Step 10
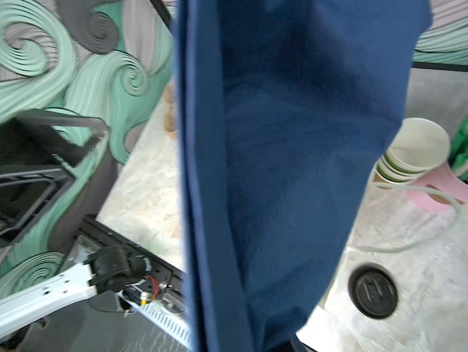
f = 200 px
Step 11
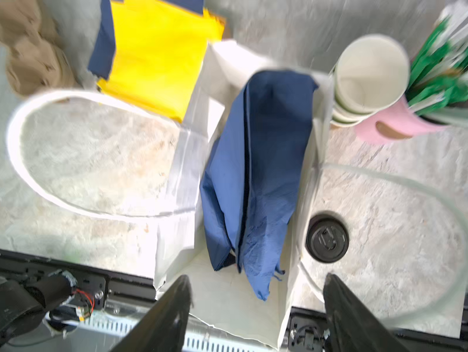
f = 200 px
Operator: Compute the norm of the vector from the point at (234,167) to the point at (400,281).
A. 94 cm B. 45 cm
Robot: B
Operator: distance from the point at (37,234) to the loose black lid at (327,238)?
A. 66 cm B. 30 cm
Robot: A
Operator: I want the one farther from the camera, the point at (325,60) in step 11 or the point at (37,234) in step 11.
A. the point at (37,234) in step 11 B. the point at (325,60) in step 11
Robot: A
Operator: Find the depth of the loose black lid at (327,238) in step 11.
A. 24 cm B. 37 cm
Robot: B
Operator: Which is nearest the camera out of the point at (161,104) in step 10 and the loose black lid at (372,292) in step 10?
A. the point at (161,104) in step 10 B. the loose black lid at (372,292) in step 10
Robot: B
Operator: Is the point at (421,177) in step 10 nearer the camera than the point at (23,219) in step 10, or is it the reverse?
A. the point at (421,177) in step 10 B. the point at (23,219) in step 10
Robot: B
